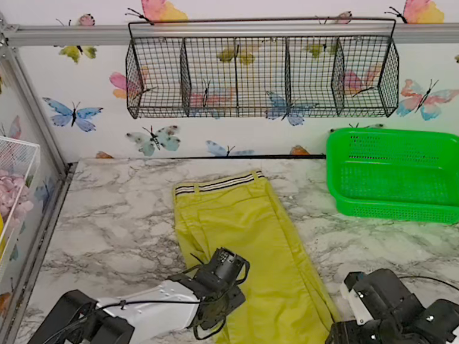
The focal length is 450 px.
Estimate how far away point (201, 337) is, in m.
0.929
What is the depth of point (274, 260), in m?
1.028
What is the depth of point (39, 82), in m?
1.067
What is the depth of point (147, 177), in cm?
121.8
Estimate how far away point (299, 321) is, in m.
0.934
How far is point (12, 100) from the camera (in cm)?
104.3
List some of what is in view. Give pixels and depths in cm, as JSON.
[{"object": "pink item in basket", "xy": [6, 191], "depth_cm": 70.1}]
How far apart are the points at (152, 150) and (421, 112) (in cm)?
72.7
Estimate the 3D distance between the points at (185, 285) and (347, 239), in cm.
52.2
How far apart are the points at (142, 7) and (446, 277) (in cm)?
88.8
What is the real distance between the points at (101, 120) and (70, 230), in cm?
29.3
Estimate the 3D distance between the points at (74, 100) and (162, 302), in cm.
72.6
